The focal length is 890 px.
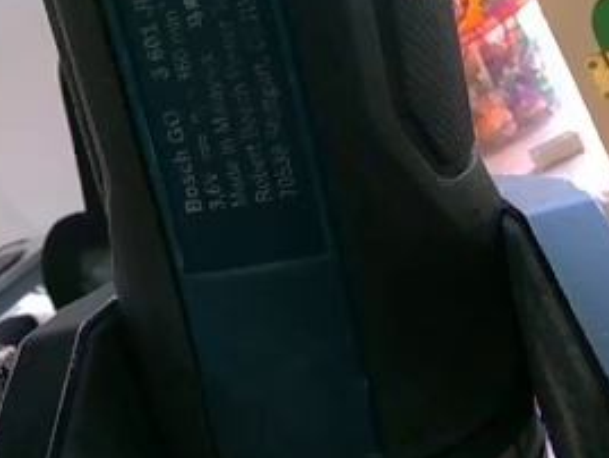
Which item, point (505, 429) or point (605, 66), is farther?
point (605, 66)

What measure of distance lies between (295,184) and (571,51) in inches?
18.43

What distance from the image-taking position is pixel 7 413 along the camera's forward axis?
0.073 metres

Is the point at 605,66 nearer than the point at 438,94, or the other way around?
the point at 438,94

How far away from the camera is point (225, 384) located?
0.075m

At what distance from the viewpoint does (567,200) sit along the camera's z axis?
79mm

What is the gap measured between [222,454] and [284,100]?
3.2 centimetres

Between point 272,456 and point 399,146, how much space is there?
0.029 m

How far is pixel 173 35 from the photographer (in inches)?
2.57

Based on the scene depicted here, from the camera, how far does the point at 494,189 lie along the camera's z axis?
80 mm

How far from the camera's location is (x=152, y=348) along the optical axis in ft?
0.251

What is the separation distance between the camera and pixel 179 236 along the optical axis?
7.1cm

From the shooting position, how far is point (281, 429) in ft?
0.247

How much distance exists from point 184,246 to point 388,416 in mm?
22

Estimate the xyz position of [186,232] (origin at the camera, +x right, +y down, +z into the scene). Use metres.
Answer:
(-0.010, 0.000, 0.070)

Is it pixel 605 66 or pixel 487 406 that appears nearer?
pixel 487 406

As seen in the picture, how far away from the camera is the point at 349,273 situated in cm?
7.1

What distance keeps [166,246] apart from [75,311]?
0.017 metres

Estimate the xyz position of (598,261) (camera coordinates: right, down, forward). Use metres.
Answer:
(0.023, 0.002, 0.069)

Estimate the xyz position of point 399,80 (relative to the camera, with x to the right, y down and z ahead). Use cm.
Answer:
(0.7, -1.1, 6.8)
